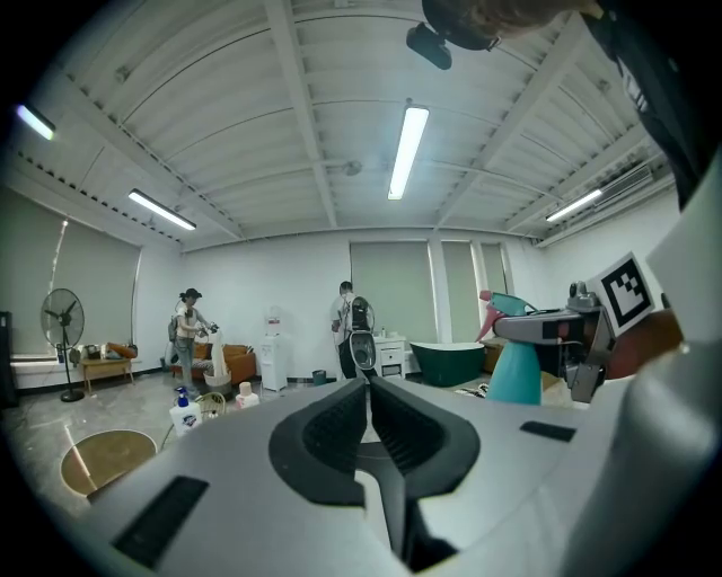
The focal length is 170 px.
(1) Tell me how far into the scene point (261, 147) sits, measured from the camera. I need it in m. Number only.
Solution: 1.28
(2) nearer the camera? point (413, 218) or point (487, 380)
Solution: point (487, 380)
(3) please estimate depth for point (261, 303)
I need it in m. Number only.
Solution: 2.75
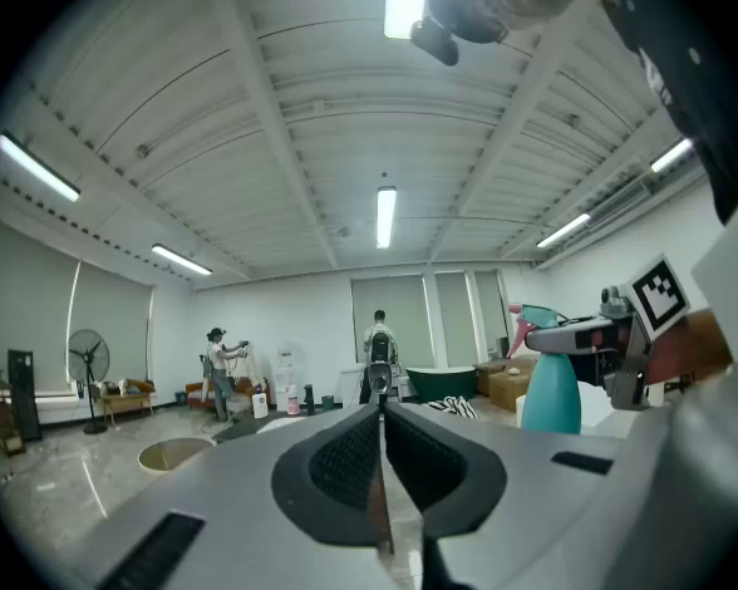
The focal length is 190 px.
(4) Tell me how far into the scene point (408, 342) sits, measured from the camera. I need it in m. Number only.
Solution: 3.55
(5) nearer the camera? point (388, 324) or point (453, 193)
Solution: point (453, 193)
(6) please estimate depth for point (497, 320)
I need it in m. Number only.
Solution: 3.61
